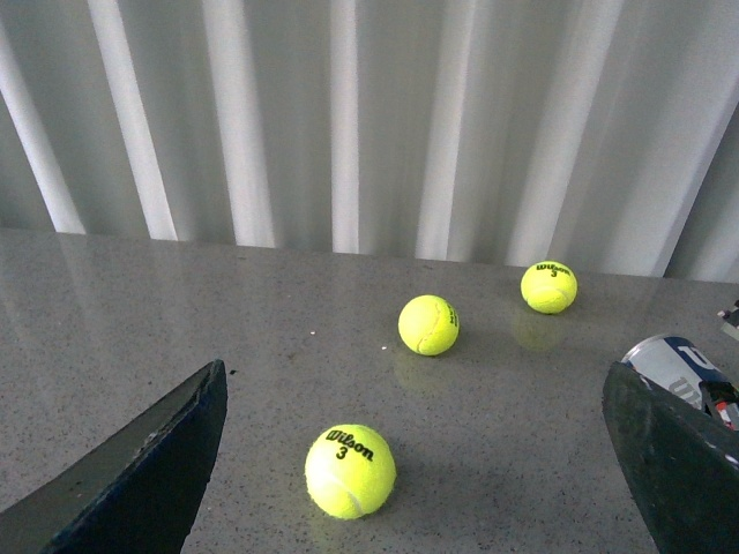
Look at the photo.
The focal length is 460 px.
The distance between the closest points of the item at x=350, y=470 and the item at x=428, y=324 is 15 cm.
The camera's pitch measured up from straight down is 60°.
